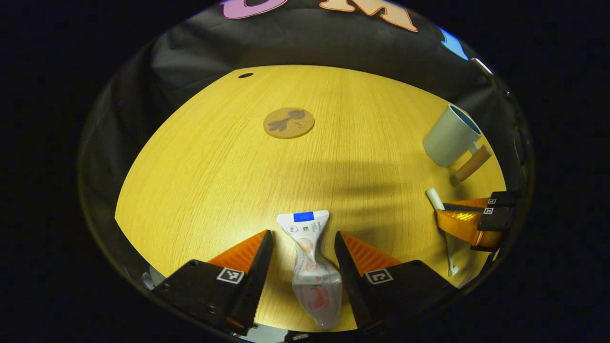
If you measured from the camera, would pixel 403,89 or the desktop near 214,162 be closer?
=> It's the desktop near 214,162.
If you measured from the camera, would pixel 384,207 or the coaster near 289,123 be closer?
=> It's pixel 384,207.
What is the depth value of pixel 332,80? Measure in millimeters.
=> Depth: 358 mm.
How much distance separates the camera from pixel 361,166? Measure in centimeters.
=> Approximately 19.7 cm.
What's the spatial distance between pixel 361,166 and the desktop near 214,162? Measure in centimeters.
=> Roughly 21.5 cm in a straight line.
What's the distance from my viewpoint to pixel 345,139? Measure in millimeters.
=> Maybe 225 mm.
